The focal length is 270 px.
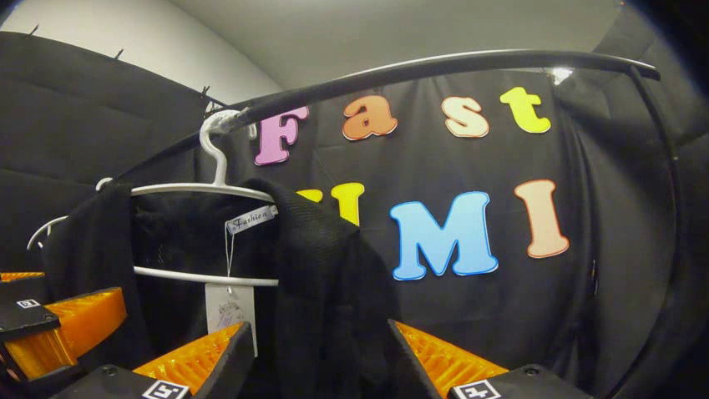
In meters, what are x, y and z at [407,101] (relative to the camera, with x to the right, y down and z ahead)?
(0.236, -0.479, 1.072)

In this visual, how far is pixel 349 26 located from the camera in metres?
2.010

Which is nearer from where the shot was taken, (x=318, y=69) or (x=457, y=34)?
(x=457, y=34)

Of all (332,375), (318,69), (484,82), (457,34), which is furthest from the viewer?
(318,69)

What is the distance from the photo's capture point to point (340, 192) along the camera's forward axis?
100.2 cm

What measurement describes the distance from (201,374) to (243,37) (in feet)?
9.614

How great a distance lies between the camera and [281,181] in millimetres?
1075

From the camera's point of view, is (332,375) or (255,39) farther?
(255,39)

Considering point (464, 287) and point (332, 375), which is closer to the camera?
point (332, 375)

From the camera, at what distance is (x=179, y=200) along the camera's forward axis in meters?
0.243

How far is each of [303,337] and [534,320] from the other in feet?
2.779

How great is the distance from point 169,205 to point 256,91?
288.1 centimetres

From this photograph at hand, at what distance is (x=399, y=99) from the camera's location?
1.084 meters

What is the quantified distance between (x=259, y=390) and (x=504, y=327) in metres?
0.801

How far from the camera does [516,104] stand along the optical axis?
0.936 m

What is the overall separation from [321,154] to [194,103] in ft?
2.835

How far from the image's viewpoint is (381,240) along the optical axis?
894mm

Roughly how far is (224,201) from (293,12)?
2482 millimetres

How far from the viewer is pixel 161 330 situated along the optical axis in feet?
0.597

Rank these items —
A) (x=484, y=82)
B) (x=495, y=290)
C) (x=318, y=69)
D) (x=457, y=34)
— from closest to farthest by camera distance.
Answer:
1. (x=495, y=290)
2. (x=484, y=82)
3. (x=457, y=34)
4. (x=318, y=69)

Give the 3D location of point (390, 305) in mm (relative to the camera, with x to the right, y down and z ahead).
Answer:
(38, 118, 243)

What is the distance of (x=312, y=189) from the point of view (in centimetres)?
102.7

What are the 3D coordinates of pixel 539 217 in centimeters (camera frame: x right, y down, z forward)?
(63.9, 5.8, 75.5)
